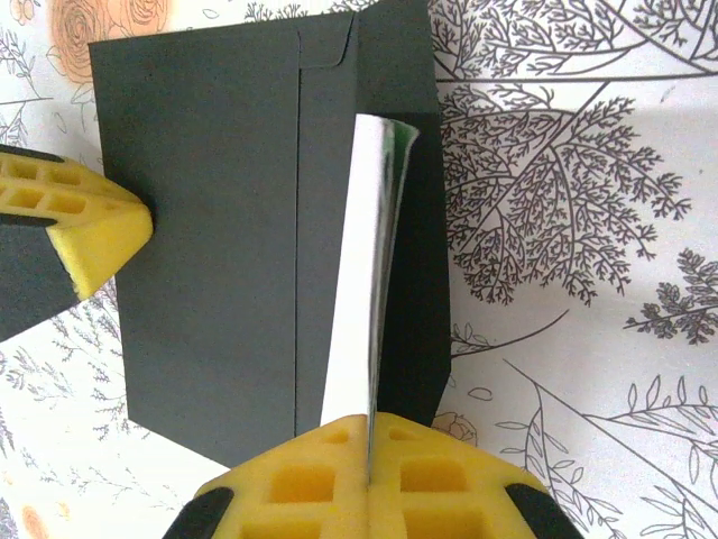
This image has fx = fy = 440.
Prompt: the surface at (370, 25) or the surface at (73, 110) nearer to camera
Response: the surface at (370, 25)

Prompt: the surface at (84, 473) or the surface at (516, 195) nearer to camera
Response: the surface at (516, 195)

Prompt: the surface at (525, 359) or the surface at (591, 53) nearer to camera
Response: the surface at (591, 53)

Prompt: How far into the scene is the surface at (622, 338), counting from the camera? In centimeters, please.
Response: ~10.7 centimeters

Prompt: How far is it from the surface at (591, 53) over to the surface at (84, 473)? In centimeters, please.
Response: ~32.1 centimeters

